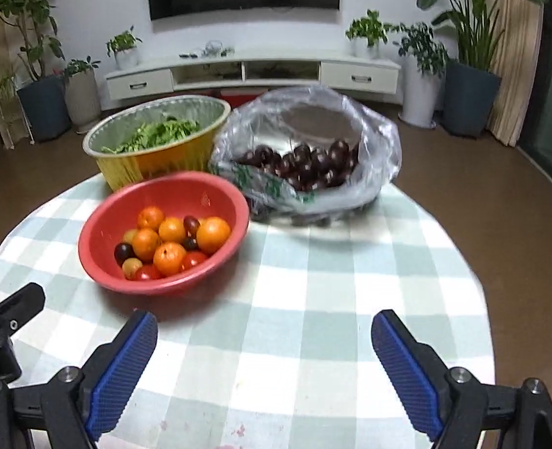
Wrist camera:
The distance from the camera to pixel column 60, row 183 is 1.4 meters.
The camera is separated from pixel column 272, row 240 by 0.4 meters.
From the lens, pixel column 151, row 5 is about 1.6 meters away.
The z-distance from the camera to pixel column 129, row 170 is 0.4 meters.
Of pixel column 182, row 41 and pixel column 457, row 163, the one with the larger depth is pixel column 182, row 41.
